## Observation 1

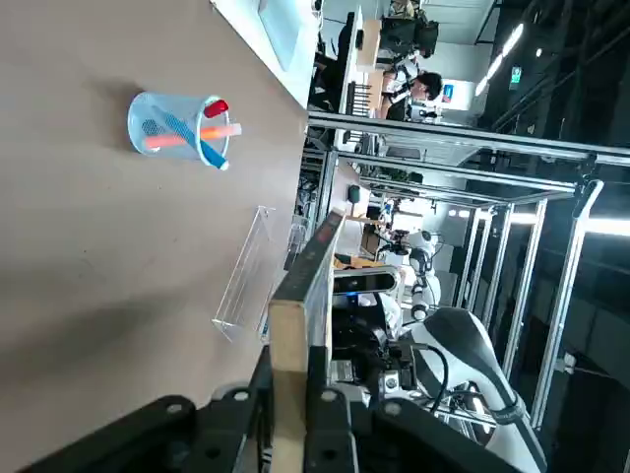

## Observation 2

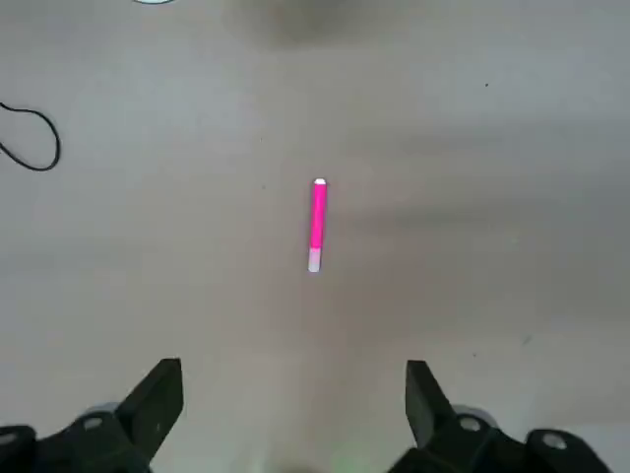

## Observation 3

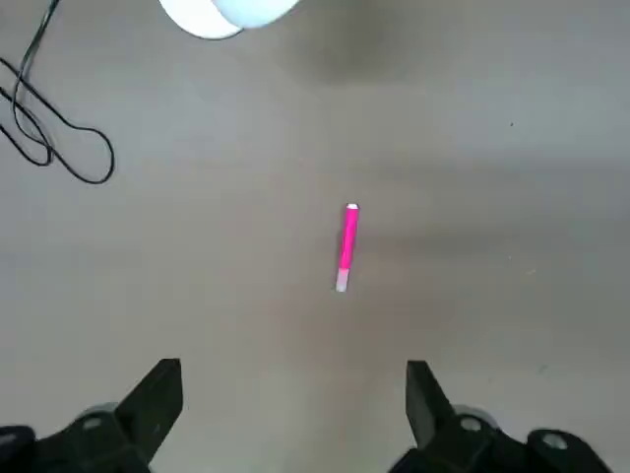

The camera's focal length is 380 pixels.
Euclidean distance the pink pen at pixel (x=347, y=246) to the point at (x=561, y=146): 13.1 in.
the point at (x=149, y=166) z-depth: 21.4 in.
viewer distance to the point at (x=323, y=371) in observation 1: 5.0 in.
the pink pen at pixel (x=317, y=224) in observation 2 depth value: 21.0 in.
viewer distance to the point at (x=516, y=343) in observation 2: 24.0 in.
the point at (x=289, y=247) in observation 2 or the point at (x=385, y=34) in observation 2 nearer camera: The point at (x=385, y=34) in observation 2.
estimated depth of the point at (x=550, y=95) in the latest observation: 20.5 in.
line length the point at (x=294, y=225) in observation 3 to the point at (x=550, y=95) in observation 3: 15.7 in.
